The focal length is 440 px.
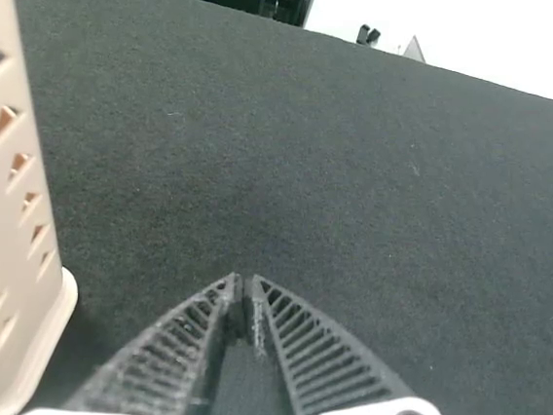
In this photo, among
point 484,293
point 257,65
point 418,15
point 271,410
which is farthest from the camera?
point 418,15

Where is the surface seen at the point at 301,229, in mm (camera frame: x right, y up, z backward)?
(15, -13, -270)

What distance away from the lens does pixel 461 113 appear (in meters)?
0.41

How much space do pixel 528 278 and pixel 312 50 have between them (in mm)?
264

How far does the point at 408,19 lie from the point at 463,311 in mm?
1584

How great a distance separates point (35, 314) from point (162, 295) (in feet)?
0.20

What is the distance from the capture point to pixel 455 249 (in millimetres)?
291

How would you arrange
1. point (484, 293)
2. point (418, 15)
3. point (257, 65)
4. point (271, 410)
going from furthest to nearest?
point (418, 15)
point (257, 65)
point (484, 293)
point (271, 410)

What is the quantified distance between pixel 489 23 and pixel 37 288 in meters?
1.35

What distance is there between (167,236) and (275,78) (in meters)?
0.19

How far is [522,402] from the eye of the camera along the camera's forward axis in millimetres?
230

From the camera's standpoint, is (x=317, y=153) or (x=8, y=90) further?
(x=317, y=153)

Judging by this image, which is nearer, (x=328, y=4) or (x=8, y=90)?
(x=8, y=90)

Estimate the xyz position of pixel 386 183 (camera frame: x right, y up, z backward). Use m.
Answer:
(0.079, 0.017, -0.318)

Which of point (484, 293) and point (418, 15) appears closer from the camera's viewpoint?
point (484, 293)

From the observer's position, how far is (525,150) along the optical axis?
15.57 inches

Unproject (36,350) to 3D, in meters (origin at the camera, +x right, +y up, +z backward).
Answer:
(-0.096, -0.057, -0.177)

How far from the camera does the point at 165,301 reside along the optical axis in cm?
21.8

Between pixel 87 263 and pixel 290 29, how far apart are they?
308 mm

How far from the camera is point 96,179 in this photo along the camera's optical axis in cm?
25.6

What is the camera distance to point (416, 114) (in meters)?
0.39

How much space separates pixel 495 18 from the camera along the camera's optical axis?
119.6 centimetres

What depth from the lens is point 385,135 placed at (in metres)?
0.36
